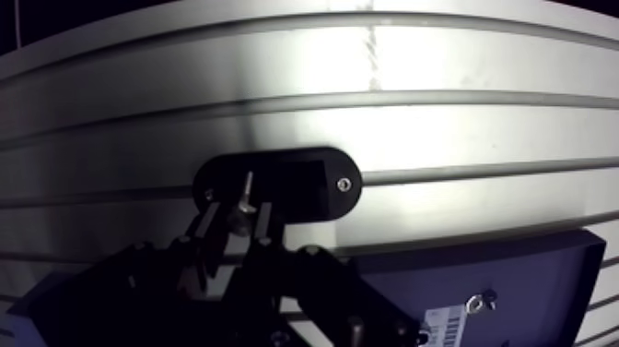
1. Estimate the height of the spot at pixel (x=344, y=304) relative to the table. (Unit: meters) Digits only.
0.121
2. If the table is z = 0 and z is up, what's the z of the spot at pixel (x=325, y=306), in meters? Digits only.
0.112
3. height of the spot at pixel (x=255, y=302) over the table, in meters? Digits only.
0.127
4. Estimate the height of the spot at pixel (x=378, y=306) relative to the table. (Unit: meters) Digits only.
0.126
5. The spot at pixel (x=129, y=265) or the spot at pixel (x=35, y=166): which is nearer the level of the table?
spot at pixel (x=35, y=166)
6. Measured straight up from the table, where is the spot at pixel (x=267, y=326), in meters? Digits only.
0.138
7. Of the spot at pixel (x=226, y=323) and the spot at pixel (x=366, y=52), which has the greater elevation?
spot at pixel (x=226, y=323)
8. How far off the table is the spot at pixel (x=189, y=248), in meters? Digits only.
0.093
